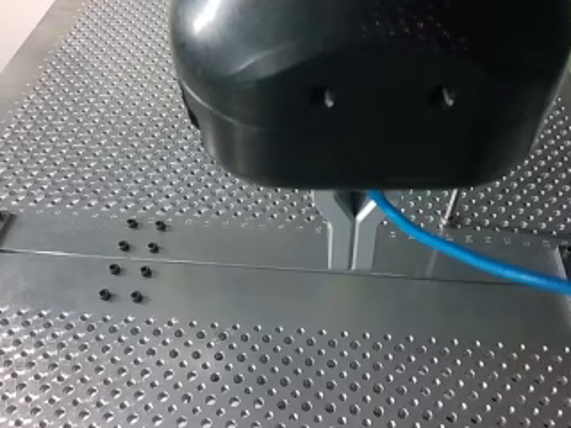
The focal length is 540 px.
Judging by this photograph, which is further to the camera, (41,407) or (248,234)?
(248,234)

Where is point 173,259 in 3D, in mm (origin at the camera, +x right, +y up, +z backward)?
(-113, -46, -554)

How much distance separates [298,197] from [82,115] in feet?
1.02

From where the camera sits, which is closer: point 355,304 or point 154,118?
point 355,304

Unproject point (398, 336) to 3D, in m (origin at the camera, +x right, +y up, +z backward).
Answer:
(0.104, -0.112, -0.490)

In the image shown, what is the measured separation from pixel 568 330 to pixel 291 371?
260 mm

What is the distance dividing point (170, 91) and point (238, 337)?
39.1 cm

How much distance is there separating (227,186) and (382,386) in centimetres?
28.6

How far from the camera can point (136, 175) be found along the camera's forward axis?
2.087 ft

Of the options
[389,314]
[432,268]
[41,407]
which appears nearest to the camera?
[41,407]

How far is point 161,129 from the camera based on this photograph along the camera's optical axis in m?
0.69

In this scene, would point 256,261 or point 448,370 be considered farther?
point 256,261

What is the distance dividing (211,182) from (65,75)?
0.992 feet

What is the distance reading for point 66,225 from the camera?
585 mm

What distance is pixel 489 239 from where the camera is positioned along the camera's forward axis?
1.851 feet

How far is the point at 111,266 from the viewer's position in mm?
545

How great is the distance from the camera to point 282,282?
0.53 metres

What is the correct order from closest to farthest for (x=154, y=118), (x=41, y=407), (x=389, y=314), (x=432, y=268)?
1. (x=41, y=407)
2. (x=389, y=314)
3. (x=432, y=268)
4. (x=154, y=118)

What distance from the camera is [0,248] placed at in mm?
565

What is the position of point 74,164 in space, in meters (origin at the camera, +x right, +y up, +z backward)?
(-0.246, 0.057, -0.650)

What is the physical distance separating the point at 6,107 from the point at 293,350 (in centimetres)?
50.7

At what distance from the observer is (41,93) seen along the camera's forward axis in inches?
29.26

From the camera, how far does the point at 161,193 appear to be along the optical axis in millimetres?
616
